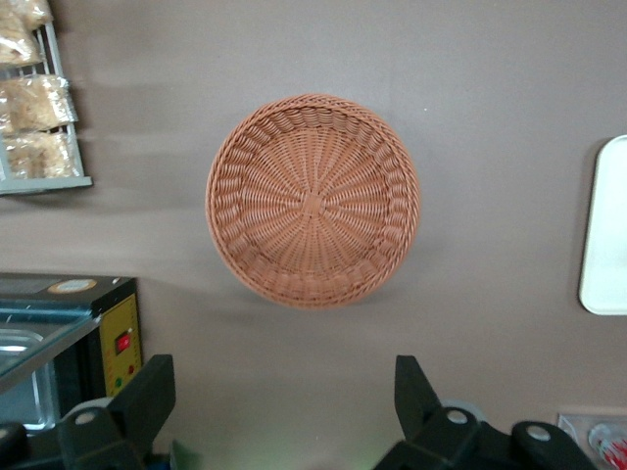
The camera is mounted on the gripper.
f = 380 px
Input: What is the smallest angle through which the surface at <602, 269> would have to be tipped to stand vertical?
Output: About 89 degrees.
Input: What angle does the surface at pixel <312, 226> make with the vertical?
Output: About 89 degrees.
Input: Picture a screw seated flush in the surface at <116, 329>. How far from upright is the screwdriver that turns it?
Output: About 90 degrees.
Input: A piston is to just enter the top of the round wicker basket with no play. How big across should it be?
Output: About 27 cm.
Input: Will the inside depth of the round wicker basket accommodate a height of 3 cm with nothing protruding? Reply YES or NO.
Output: YES.
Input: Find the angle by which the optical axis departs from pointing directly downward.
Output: About 11 degrees.
